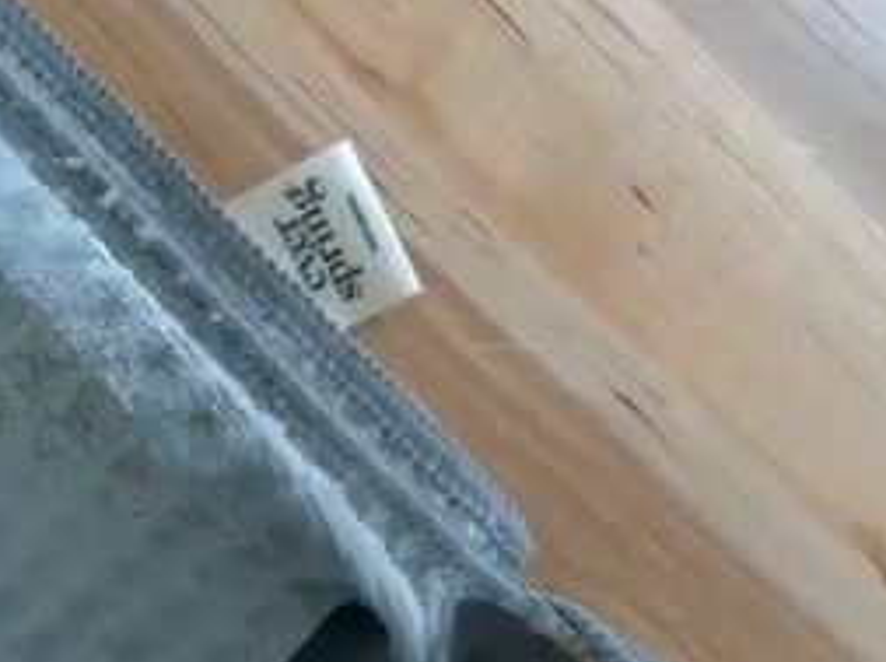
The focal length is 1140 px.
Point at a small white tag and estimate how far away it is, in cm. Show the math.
Pixel: (313, 211)
Opposite edges: (287, 173), (364, 319)
Size in pixels = √((364 - 287)² + (319 - 173)²) = 165 px
Actual size ≈ 2.5 cm
Depth = focal length × actual size / size in pixels = 1140 × 2.5 / 165 = 17.3 cm
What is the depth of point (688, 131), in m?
0.183
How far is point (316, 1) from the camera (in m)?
0.173
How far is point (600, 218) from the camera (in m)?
0.179
